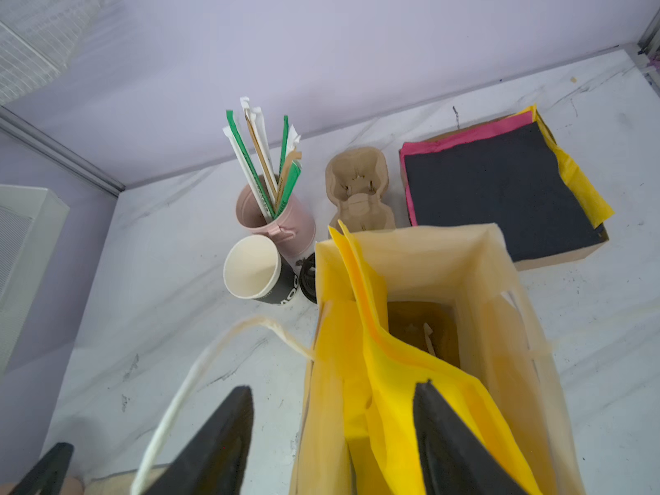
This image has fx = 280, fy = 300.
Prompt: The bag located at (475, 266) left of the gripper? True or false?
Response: false

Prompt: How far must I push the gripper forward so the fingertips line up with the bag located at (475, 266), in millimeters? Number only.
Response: 110

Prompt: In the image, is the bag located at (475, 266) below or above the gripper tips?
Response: above

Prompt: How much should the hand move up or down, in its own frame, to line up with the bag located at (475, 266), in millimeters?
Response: 21 down

